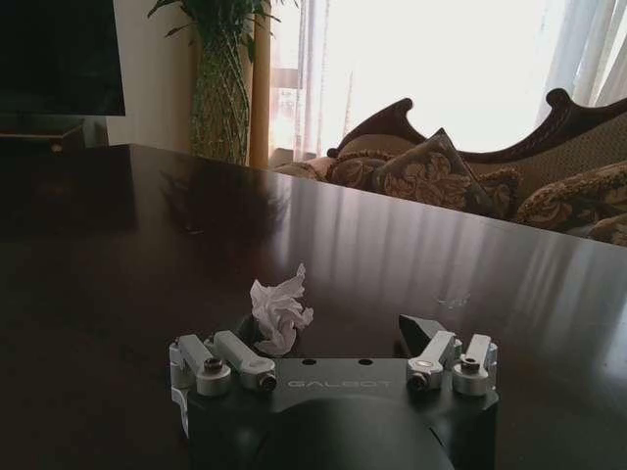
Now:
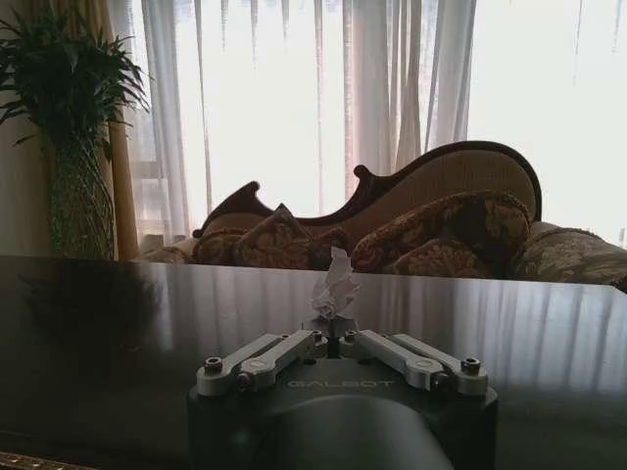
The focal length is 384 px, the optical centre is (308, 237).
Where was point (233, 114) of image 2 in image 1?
[392, 15]
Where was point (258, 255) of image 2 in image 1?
[403, 187]
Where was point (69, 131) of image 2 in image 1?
[216, 23]
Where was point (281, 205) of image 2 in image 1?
[441, 130]
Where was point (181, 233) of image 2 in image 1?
[313, 151]
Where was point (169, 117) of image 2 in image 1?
[318, 17]
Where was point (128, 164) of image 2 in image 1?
[269, 67]
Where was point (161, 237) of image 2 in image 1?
[291, 152]
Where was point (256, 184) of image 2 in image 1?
[409, 102]
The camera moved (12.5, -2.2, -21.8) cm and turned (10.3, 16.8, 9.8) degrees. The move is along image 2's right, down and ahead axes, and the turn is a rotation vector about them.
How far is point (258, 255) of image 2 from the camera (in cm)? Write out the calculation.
In image 1: (403, 187)
Lens distortion: small
Corrected for the turn = (403, 187) rotated by (-10.3, -16.8, -9.8) degrees = (285, 251)
Disparity in x = 285 - 258 = 27 px
Pixels from centre = 285 - 308 = -23 px
Depth = (focal length × move right - pixels from centre × move ahead) / disparity = (384 × 12.5 - (-23) × (-21.8)) / 27 = (4800 - 501.4) / 27 = 4298.6 / 27 = 159.2 cm
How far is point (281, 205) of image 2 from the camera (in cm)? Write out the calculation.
In image 1: (441, 130)
Lens distortion: small
Corrected for the turn = (441, 130) rotated by (-10.3, -16.8, -9.8) degrees = (309, 195)
Disparity in x = 309 - 281 = 28 px
Pixels from centre = 309 - 308 = 1 px
Depth = (focal length × move right - pixels from centre × move ahead) / disparity = (384 × 12.5 - 1 × (-21.8)) / 28 = (4800 - (-21.8)) / 28 = 4821.8 / 28 = 172.2 cm
